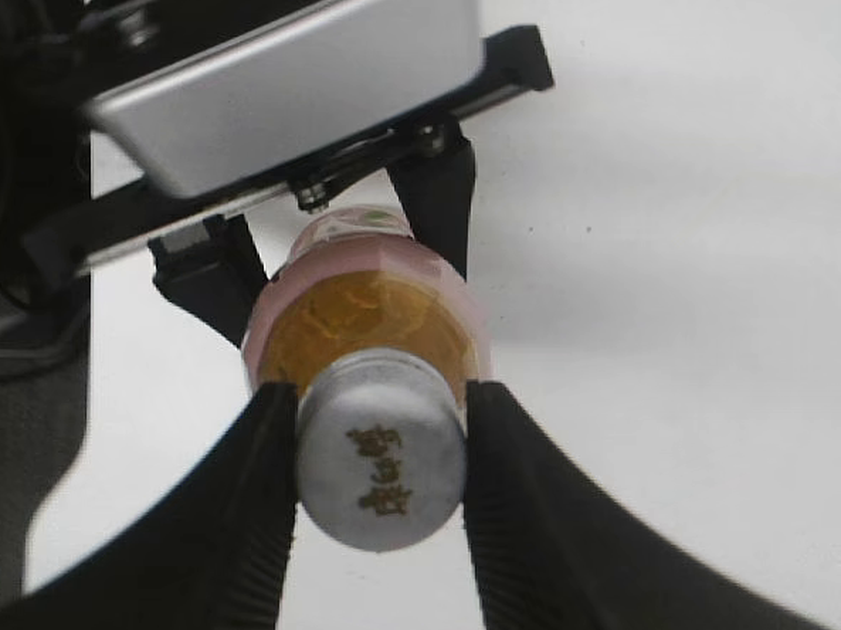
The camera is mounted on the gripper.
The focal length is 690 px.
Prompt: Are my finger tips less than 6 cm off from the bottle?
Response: yes

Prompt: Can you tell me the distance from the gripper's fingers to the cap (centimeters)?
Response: 1.4 cm

